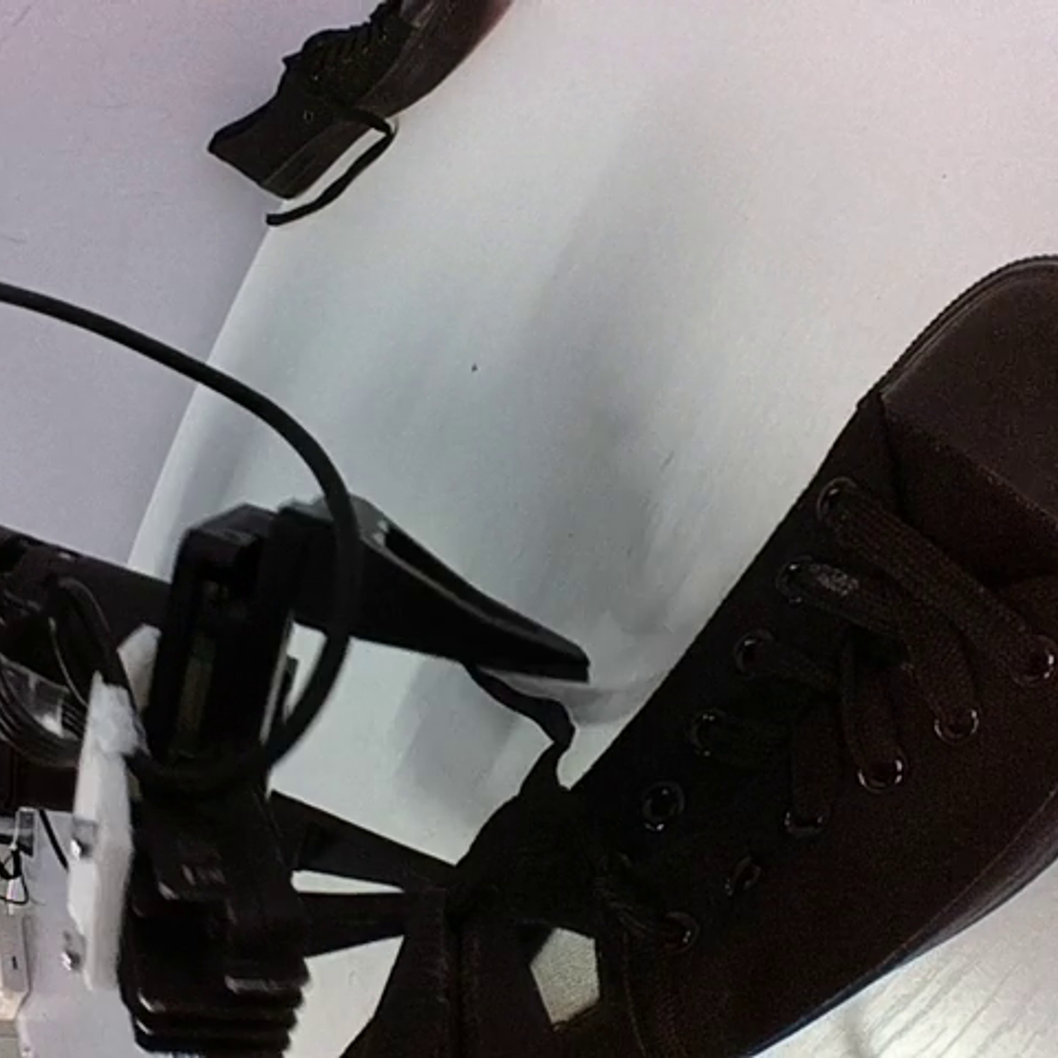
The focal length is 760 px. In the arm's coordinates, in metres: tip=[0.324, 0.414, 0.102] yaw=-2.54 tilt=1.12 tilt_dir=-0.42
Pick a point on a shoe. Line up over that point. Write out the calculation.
Shoe: pixel (933, 682)
Spot straight below the gripper: (679, 884)
Error right in the picture ≈ 0.048 m
Error up in the picture ≈ 0.030 m
Picture right, in the arm's axes = (cos(yaw), sin(yaw)) = (cos(-2.54), sin(-2.54)) = (-0.824, -0.566)
Picture up, in the arm's axes = (-sin(yaw), cos(yaw)) = (0.566, -0.824)
Move = error right · picture right + error up · picture up = 0.048 · (-0.824, -0.566) + 0.030 · (0.566, -0.824) = (-0.023, -0.052) m
New position = tip + move = (0.324, 0.414) + (-0.023, -0.052) = (0.301, 0.362) m
Distance to move = √((-0.023)² + (-0.052)²) = 0.057 m
Lined up before the move (within 0.02 m)? 0.057 ≥ 0.02, so no
